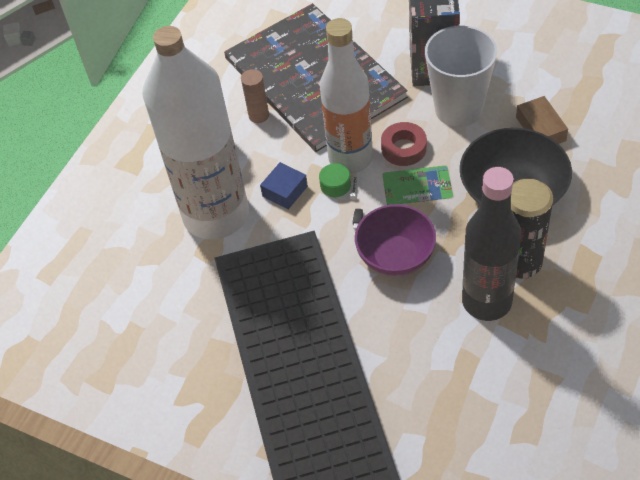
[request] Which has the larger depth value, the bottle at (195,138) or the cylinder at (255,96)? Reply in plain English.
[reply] Measured from the camera, the farther of the bottle at (195,138) and the cylinder at (255,96) is the cylinder.
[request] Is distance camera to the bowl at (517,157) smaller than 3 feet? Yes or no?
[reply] no
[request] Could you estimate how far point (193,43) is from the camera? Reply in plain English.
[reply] Seen from the camera, point (193,43) lies at a depth of 5.0 feet.
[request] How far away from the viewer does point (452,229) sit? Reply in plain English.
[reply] The distance between the lens and point (452,229) is 4.3 feet.
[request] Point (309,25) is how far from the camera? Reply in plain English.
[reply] Point (309,25) lies at roughly 5.0 feet from the camera.
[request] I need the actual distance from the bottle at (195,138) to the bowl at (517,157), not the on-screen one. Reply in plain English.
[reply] The bottle at (195,138) and the bowl at (517,157) sit about 1.4 feet from each other.
